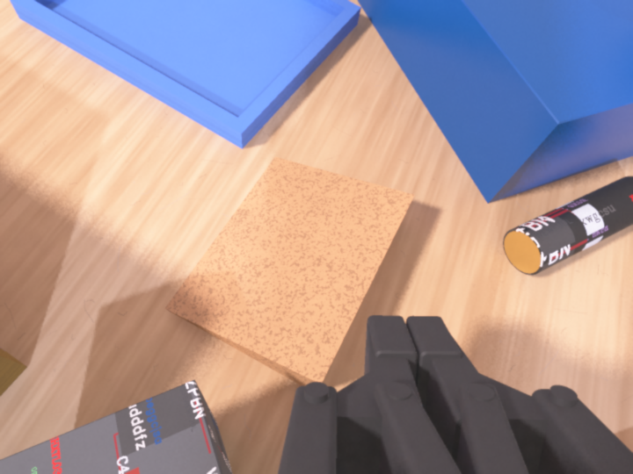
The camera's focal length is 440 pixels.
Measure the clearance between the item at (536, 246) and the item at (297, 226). 4.4 centimetres
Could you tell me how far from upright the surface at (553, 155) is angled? 0°
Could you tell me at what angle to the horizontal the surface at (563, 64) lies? 0°
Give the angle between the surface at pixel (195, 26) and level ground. 0°
